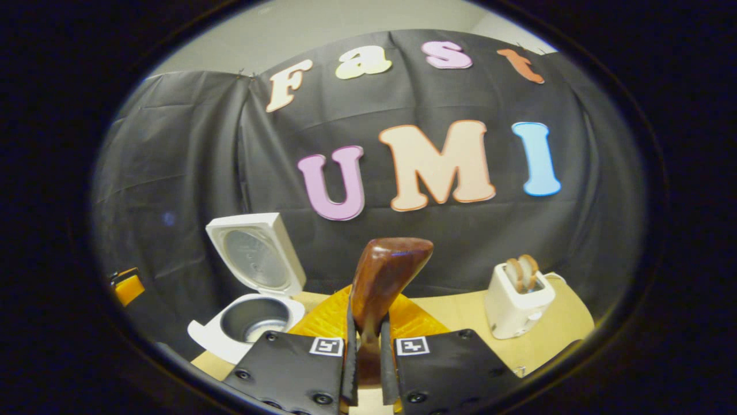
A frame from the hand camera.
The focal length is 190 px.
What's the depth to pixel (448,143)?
55.0 centimetres
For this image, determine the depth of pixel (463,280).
61.5 centimetres
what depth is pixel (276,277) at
35.3 centimetres
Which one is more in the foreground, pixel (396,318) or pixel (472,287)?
Pixel (396,318)
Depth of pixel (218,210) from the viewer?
74.2 centimetres
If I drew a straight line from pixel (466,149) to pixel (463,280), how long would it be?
54.7 centimetres
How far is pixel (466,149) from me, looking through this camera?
53.6 centimetres
